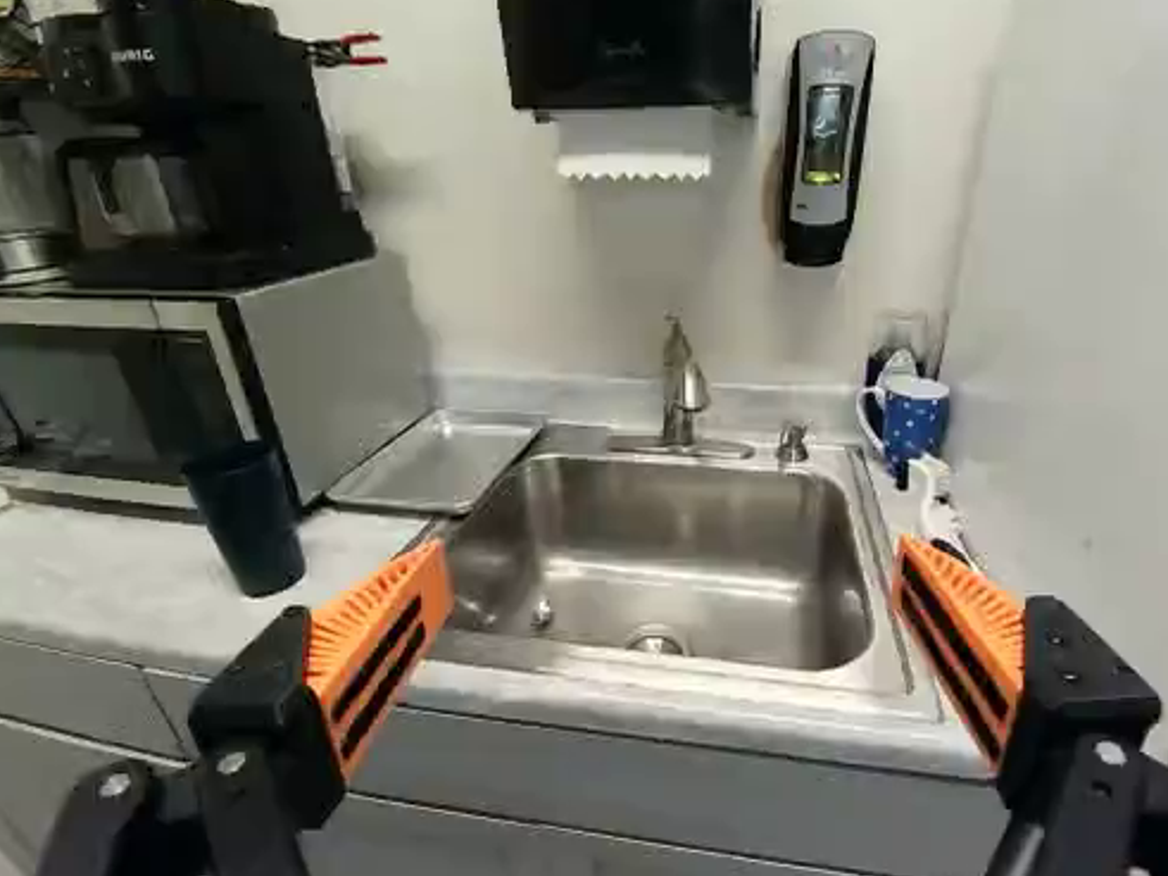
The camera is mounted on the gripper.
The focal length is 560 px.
> To put the dotted mug dead centre, is aiming the camera a bit more to the right the correct fix?
(A) no (B) yes
(B)
> To make space for a caption beside the dark blue cup, away from the dotted mug, should the image be padded on the left or right edge?
(A) right (B) left
(B)
> If image x increased to the left instead, would the x of the dark blue cup minus the x of the faucet be positive or negative?
(A) positive (B) negative
(A)
> Hit the microwave at 327,377 from its left side, as seen in the image: would it move toward the picture's middle?
(A) yes (B) no
(A)
